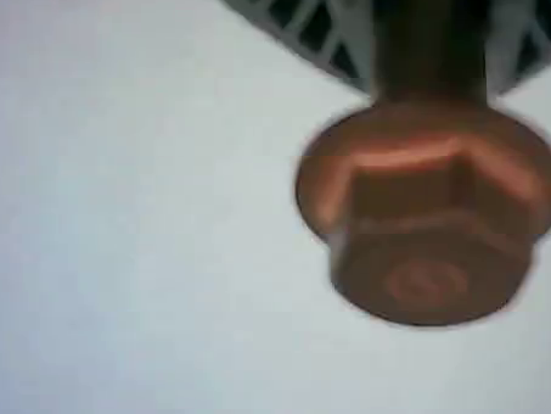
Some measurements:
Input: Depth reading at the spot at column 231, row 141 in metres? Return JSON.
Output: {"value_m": 0.218}
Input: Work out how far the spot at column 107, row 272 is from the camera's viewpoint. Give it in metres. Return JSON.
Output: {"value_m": 0.237}
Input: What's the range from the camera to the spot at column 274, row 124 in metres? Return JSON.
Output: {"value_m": 0.213}
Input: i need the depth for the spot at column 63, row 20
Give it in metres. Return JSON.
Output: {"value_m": 0.219}
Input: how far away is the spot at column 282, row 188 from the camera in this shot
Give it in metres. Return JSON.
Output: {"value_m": 0.218}
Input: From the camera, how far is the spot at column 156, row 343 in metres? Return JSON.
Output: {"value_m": 0.240}
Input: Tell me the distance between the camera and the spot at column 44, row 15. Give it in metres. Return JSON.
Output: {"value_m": 0.220}
